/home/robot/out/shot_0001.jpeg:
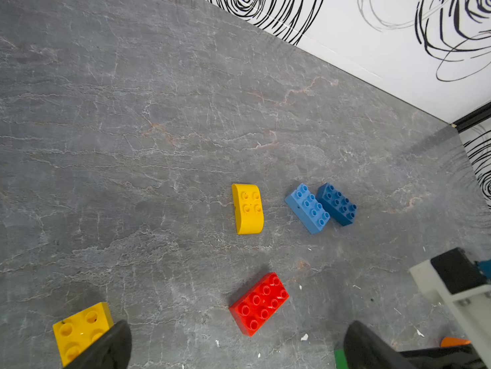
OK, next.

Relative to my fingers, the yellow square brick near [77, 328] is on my left.
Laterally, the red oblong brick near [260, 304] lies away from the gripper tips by 0.02 meters to the right.
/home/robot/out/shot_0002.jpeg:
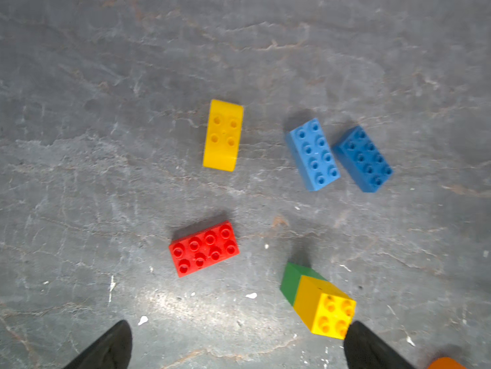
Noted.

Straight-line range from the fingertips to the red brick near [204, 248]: 0.13 meters.
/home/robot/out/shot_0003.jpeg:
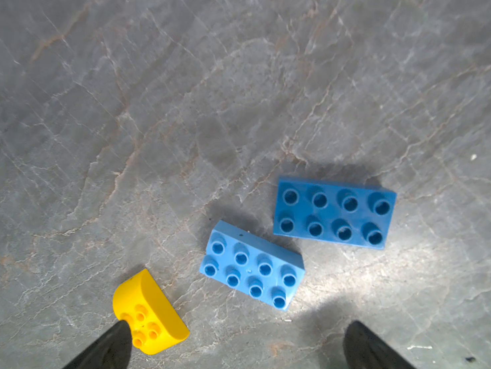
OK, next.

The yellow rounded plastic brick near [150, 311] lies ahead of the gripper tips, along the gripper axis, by 0.05 meters.
